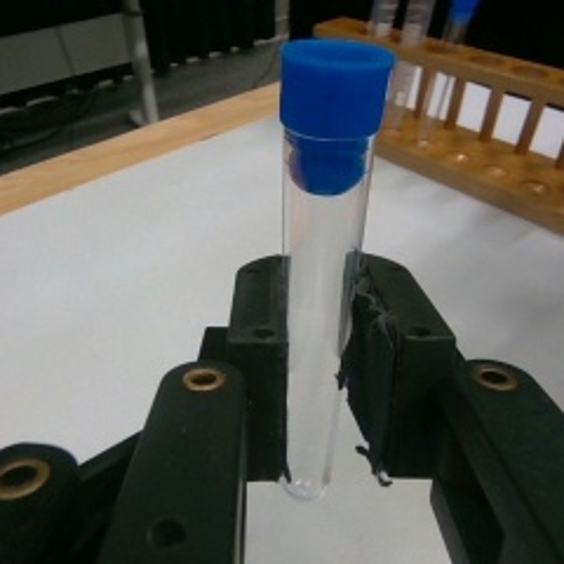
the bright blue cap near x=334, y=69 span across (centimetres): 1.2
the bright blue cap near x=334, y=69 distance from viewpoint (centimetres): 5.7
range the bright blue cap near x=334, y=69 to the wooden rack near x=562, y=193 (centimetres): 34.2
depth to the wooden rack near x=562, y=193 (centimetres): 34.0
